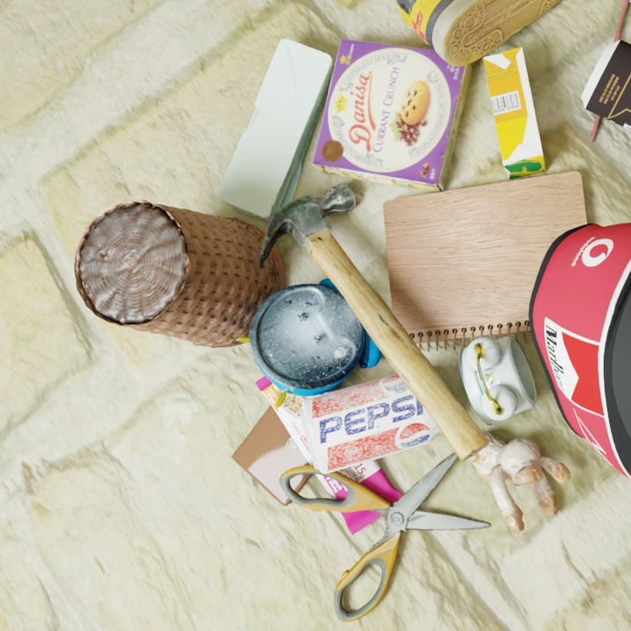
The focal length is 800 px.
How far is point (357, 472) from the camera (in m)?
0.859
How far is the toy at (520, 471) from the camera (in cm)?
80.0
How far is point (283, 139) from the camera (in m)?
0.870
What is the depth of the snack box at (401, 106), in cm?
87.5
